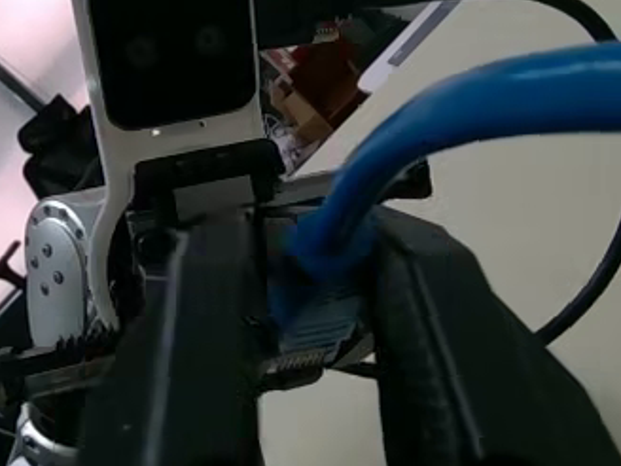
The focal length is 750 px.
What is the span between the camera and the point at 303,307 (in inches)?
3.74

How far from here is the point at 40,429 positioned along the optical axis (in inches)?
11.93

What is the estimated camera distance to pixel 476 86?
0.06 m

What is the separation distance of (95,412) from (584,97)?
0.154ft

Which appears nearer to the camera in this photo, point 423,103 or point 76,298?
point 423,103

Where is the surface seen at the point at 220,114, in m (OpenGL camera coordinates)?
(-0.024, 0.031, -0.195)

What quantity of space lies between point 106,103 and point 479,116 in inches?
5.36

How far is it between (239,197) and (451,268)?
0.11m

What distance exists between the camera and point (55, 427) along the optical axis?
30.0cm

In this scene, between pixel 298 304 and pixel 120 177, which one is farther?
pixel 120 177

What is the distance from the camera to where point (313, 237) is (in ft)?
0.28

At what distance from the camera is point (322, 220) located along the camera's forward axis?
82 millimetres

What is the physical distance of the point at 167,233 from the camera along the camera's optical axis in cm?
17.4

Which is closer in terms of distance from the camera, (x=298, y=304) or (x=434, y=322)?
(x=434, y=322)

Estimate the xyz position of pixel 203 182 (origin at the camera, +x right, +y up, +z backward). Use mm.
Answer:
(-27, 12, -183)

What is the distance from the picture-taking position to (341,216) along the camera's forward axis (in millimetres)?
80

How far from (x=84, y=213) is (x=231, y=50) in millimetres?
101

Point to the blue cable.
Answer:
(616, 89)
